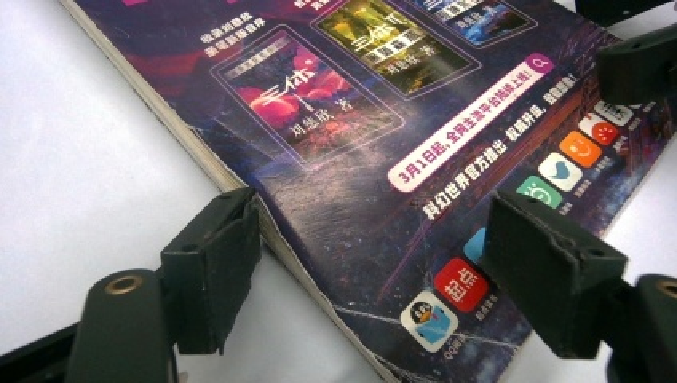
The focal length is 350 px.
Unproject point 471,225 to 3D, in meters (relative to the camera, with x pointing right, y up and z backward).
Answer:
(0.038, -0.010, -0.100)

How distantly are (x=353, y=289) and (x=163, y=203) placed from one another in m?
0.067

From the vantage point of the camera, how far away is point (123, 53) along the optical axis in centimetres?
12.9

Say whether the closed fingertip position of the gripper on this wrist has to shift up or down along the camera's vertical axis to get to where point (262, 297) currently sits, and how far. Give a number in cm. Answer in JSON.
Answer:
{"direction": "down", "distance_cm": 2.3}

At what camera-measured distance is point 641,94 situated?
127mm

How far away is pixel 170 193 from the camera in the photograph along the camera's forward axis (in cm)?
11.3

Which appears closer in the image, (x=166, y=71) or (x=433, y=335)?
(x=433, y=335)

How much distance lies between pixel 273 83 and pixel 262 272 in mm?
70

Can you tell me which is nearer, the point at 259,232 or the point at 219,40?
the point at 259,232

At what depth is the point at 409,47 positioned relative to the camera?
147mm

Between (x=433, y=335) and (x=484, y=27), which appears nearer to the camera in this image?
(x=433, y=335)

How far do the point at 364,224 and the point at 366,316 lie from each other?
0.027 meters

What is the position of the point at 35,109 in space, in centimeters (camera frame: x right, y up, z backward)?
(-11.1, 3.0, -12.6)

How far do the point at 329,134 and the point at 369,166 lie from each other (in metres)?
0.018

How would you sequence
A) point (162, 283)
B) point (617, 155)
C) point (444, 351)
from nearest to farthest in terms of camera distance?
1. point (162, 283)
2. point (444, 351)
3. point (617, 155)

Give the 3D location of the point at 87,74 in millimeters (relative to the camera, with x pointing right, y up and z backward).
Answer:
(-99, 47, -136)

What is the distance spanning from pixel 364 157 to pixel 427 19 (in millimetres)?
83

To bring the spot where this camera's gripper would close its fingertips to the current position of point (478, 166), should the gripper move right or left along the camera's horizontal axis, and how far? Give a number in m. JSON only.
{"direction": "right", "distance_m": 0.038}

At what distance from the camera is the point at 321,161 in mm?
115

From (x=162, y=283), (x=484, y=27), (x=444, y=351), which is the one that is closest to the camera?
(x=162, y=283)

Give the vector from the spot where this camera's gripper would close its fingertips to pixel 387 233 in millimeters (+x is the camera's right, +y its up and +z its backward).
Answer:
(5, -5, 9)

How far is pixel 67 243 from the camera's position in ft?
0.338

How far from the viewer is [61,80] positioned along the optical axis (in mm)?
133

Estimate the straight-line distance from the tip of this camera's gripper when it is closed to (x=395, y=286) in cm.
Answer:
2.6

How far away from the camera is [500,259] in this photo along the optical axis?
8.3 centimetres

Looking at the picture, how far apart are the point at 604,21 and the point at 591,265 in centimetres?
17.4

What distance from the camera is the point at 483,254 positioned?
0.303 feet
